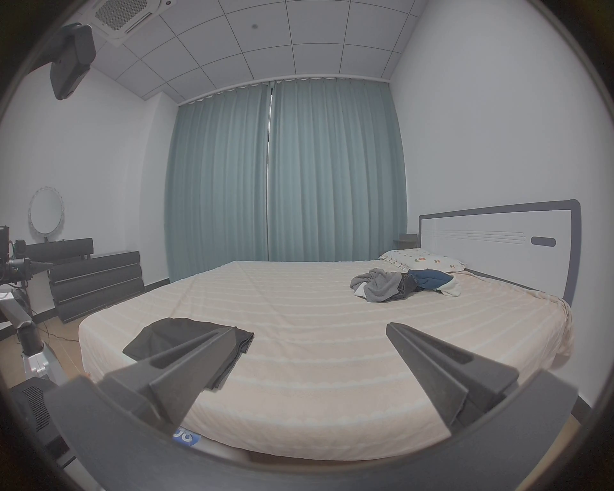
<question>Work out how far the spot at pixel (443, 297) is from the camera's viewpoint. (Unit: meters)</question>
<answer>0.61</answer>
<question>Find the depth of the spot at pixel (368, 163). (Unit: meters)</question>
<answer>1.80</answer>
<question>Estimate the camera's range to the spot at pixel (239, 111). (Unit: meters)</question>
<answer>1.80</answer>
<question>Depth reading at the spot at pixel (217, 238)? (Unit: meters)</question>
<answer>1.98</answer>
